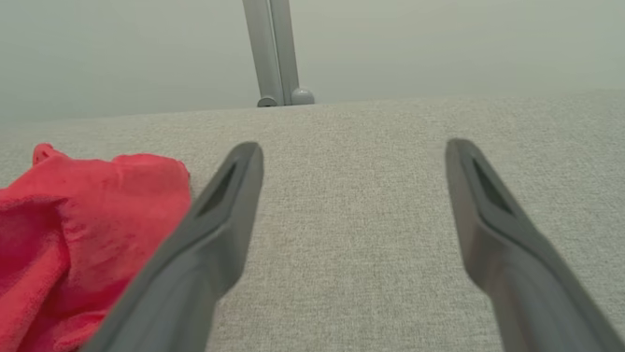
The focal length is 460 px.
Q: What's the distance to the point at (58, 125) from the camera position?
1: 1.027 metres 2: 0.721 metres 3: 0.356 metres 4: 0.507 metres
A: 4
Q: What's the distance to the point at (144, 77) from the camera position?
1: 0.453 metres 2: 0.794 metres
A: 2
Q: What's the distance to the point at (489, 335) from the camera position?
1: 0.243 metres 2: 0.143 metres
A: 1
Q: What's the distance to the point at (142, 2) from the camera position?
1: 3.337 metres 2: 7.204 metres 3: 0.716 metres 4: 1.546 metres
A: 3
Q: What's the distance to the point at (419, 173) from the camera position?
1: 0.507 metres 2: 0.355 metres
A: 2
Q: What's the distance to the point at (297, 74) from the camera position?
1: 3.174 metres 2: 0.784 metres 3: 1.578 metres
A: 2
